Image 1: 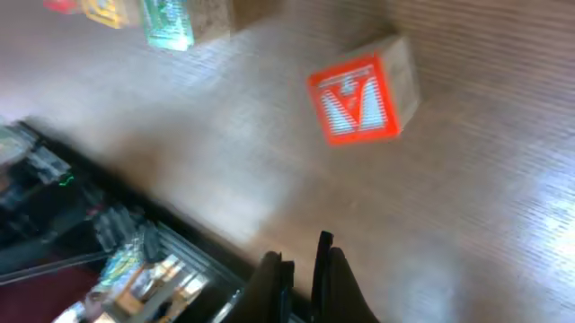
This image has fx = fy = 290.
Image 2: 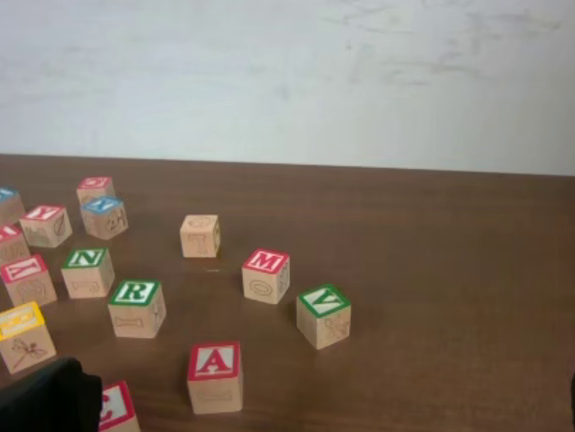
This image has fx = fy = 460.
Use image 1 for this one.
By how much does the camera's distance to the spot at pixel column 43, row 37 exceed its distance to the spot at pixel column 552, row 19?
By about 20.0 centimeters.

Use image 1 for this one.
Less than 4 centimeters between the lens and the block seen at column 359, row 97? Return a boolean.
false

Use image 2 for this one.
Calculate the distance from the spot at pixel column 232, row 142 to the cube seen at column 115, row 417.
Straight line: 42.7 centimeters.

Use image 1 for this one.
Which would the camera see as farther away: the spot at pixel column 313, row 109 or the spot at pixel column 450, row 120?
The spot at pixel column 313, row 109 lies farther out.

